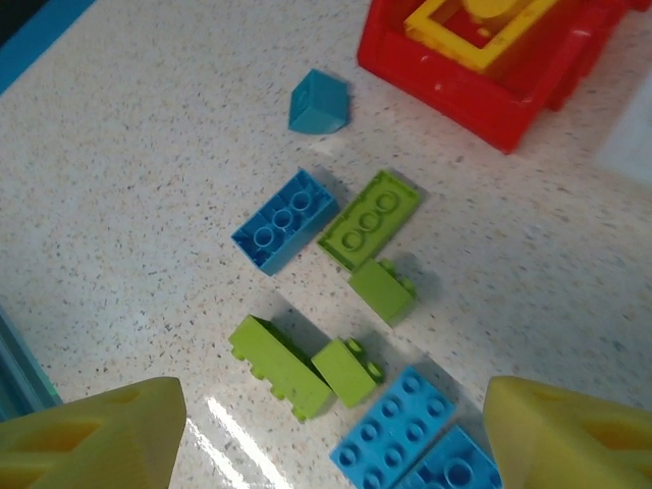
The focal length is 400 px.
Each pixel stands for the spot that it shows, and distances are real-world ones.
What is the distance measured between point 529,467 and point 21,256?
37.6 cm

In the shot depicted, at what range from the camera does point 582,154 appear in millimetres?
239

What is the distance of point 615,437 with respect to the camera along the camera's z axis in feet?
0.231

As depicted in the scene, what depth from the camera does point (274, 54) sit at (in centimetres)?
32.0

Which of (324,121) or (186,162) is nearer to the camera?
(324,121)

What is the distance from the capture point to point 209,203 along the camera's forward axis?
0.291m

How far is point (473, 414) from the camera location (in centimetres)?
21.1

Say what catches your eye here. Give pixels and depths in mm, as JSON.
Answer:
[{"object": "desk", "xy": [132, 153], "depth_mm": 323}, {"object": "blue lego", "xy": [285, 219], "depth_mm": 256}]

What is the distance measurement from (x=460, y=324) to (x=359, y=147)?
135 mm

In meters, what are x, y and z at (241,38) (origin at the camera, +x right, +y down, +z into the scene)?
(-0.072, -0.177, 0.333)

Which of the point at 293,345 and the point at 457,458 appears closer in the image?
the point at 457,458

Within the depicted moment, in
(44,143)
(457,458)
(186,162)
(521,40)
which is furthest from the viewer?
(44,143)

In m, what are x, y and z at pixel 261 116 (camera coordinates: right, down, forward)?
(-0.050, -0.101, 0.303)

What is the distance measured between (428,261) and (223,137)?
0.594 feet

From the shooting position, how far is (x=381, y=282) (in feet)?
0.698

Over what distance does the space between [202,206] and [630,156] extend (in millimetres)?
261

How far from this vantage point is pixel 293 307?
9.94 inches

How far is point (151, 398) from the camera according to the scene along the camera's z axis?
78 millimetres
